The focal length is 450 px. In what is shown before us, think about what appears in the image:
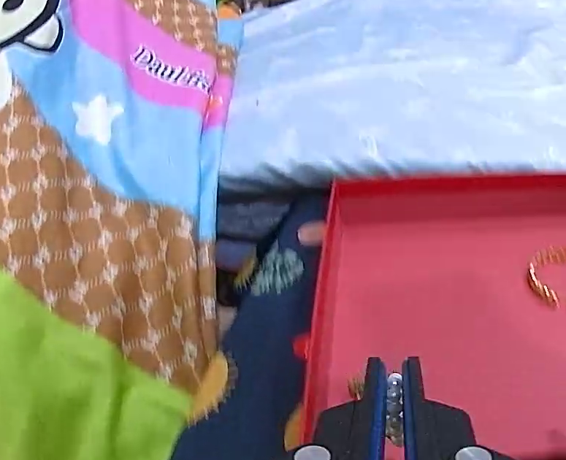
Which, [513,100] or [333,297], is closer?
[333,297]

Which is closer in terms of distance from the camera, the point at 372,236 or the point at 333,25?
the point at 372,236

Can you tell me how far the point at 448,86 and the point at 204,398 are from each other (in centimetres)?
43.1

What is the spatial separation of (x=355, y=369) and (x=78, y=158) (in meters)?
0.309

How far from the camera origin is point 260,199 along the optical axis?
0.479 m

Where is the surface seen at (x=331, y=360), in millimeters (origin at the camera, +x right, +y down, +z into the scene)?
(30, 86, 289)

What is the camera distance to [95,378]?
29.4 cm

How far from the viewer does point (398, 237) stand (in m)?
0.367

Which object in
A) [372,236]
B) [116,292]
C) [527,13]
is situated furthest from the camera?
[527,13]

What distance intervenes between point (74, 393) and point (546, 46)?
751 millimetres

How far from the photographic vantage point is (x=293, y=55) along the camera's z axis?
0.644 meters

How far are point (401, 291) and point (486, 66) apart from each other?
15.27 inches

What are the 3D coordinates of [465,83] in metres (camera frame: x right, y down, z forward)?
(0.214, -0.183, 0.495)

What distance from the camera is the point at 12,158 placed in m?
0.323

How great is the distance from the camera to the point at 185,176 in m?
0.423

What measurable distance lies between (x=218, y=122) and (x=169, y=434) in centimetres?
32.3

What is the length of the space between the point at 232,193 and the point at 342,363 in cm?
23.0

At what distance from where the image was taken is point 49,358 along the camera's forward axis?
0.278 meters

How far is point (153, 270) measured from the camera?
0.376 meters

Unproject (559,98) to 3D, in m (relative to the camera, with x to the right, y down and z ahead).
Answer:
(0.316, -0.163, 0.441)

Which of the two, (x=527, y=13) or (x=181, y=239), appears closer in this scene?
(x=181, y=239)

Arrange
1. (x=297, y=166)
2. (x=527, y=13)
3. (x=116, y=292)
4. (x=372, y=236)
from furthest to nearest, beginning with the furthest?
(x=527, y=13) > (x=297, y=166) > (x=372, y=236) > (x=116, y=292)

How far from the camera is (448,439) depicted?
7.4 centimetres
